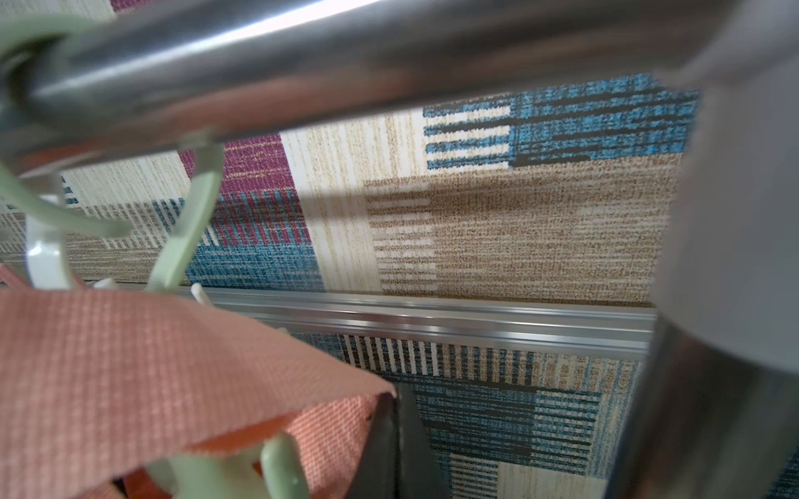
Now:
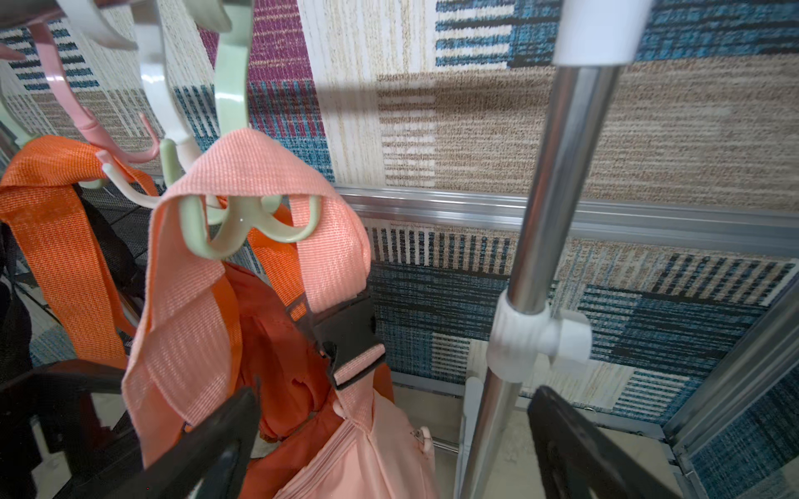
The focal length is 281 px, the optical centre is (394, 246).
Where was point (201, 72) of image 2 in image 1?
[178, 186]
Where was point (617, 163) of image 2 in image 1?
[655, 260]
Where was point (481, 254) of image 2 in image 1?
[500, 363]
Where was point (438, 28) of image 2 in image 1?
[427, 132]
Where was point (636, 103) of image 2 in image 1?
[669, 196]
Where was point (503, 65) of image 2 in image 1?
[504, 165]
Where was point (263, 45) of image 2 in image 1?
[241, 158]
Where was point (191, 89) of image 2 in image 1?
[169, 202]
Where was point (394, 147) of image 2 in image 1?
[388, 251]
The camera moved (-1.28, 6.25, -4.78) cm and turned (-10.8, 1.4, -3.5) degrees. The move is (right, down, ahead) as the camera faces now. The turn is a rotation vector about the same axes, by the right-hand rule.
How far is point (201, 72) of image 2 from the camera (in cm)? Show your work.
Match in image 1: (178, 186)
Lens distortion: small, but non-square pixels can throw off triangulation
Estimated depth ≈ 35.3 cm
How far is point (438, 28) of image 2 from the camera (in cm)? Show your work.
Match in image 1: (427, 132)
Lens distortion: small, but non-square pixels can throw off triangulation
Estimated depth ≈ 27.5 cm
